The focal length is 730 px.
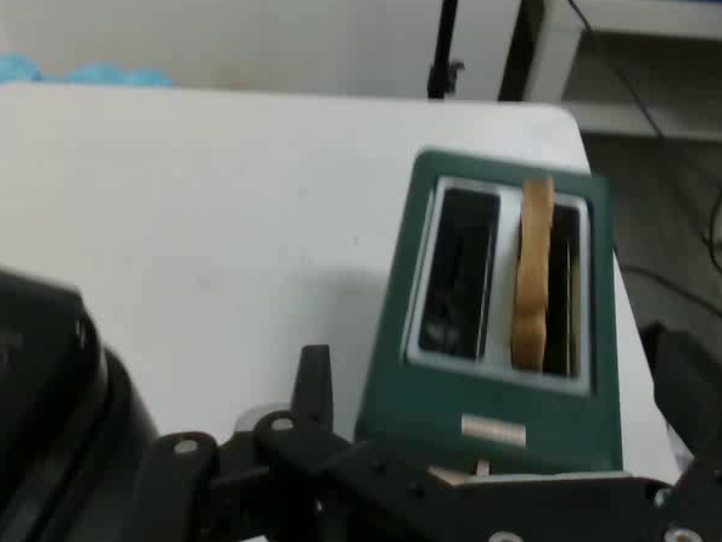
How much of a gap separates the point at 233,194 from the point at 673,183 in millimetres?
1267

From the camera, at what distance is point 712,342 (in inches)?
53.44

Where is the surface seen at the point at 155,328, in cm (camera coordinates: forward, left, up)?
(57.3, 15.9, -4.4)

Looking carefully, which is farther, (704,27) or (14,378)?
(704,27)

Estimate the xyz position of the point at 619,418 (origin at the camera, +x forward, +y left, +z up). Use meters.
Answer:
(0.359, -0.126, -0.072)

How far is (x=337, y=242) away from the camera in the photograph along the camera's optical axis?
2.106ft

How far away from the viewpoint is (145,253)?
2.047 feet

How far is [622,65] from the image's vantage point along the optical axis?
1.525 m

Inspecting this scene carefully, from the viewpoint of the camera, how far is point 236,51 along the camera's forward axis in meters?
1.293

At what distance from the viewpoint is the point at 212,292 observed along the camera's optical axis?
23.60 inches

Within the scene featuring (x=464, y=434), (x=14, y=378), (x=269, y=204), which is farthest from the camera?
(x=269, y=204)

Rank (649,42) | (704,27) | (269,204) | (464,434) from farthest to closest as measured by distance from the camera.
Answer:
(649,42), (704,27), (269,204), (464,434)

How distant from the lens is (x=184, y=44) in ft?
4.195

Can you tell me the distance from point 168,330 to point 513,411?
31.2cm

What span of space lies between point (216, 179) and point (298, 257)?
0.412ft

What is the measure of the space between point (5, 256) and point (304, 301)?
250mm

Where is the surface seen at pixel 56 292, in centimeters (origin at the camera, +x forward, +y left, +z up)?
(29.7, 12.1, -0.9)

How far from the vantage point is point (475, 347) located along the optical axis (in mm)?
386

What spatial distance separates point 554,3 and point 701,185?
70.3 centimetres

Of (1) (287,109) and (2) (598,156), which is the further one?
(2) (598,156)

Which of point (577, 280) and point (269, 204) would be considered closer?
point (577, 280)

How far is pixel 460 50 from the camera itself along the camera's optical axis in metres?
1.318

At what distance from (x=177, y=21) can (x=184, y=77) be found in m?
0.106
